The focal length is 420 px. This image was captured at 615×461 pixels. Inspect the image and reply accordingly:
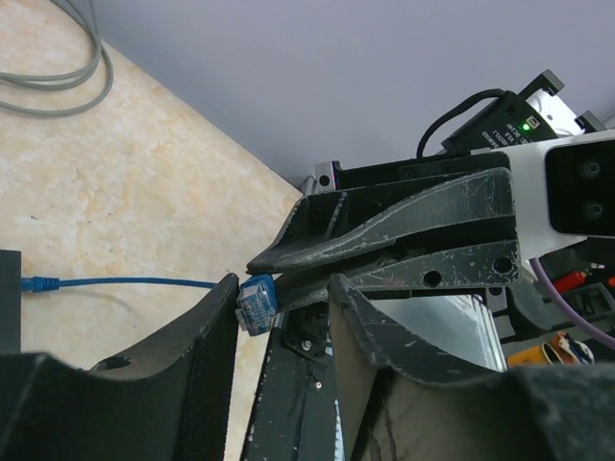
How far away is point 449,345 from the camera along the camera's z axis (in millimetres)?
833

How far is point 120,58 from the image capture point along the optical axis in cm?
66.9

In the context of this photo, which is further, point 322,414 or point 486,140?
point 322,414

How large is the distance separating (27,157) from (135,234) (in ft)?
0.477

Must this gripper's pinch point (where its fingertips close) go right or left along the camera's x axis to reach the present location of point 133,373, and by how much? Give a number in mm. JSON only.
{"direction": "left", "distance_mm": 19}

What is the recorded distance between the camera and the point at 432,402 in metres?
0.049

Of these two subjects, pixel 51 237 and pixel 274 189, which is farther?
pixel 274 189

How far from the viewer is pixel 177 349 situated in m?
0.080

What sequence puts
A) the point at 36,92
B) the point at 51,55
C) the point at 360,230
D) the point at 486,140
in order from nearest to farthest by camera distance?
the point at 360,230
the point at 486,140
the point at 36,92
the point at 51,55

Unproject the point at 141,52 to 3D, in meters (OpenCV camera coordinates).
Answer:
(-0.296, -0.318, 0.721)

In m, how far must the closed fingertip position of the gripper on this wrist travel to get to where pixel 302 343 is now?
0.427

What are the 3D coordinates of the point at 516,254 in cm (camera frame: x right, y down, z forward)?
(9.3, 1.0, 18.9)

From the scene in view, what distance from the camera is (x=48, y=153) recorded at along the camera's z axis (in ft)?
1.538

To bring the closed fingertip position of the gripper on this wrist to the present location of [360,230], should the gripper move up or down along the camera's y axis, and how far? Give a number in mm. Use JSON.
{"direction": "up", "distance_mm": 20}

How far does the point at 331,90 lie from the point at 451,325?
0.538 metres

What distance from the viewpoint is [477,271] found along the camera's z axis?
19.0 cm

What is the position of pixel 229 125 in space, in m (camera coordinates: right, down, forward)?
(-0.152, -0.203, 0.793)

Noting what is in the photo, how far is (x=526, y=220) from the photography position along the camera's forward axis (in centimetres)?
20.2

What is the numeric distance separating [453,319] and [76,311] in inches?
29.91

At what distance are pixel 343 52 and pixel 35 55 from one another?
1.518 feet

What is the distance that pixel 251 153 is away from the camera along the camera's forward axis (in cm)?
82.6

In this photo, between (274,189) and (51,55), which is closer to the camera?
(51,55)

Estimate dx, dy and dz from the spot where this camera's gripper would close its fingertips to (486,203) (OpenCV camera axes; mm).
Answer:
(87, -31, 39)

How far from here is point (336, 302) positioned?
124 mm

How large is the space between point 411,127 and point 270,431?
56.2cm

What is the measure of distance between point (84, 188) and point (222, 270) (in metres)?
0.197

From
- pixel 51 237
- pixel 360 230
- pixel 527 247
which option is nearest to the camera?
pixel 360 230
